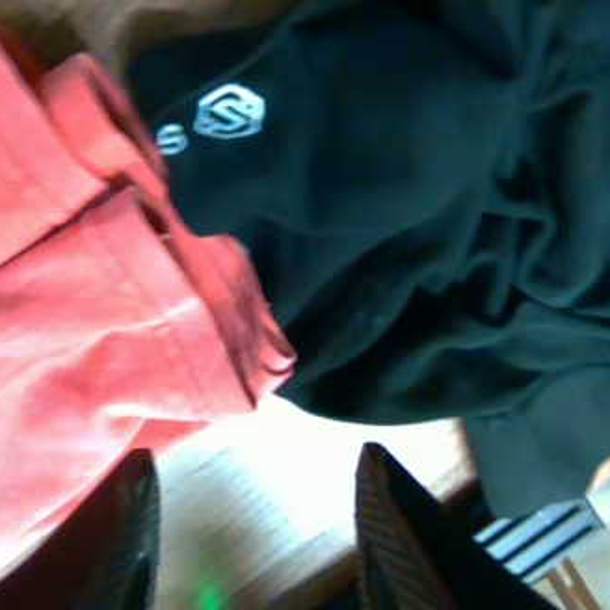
Determine, in the wrist camera frame, whether the TCP must shift up or down to point straight at the black garment at pixel <529, 192>.
Per the wrist feed, pointing the jaws at the black garment at pixel <529, 192> needs a move up.
how much further does the gripper need to advance to be level with the black garment at pixel <529, 192>
Give it in centimetres.
Projected onto the approach axis, the distance from the fingertips to the black garment at pixel <529, 192> comes to 12.5 cm.
In the left-right direction, how far is the black garment at pixel <529, 192> from the fingers (centimetres)?
With respect to the gripper tips, the lateral displacement of the black garment at pixel <529, 192> is 9.2 cm to the right.
